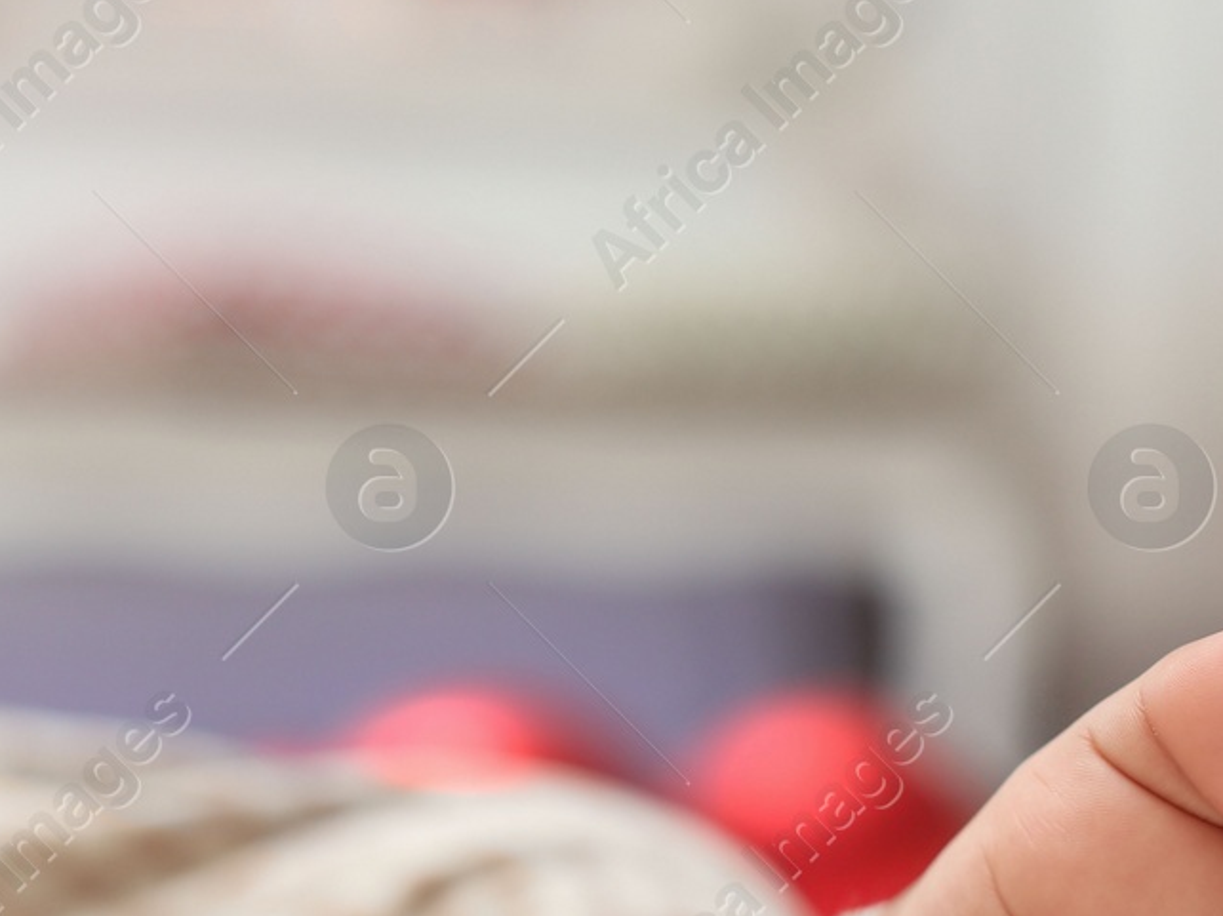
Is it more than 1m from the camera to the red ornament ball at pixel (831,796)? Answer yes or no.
no
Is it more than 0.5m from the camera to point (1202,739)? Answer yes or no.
no
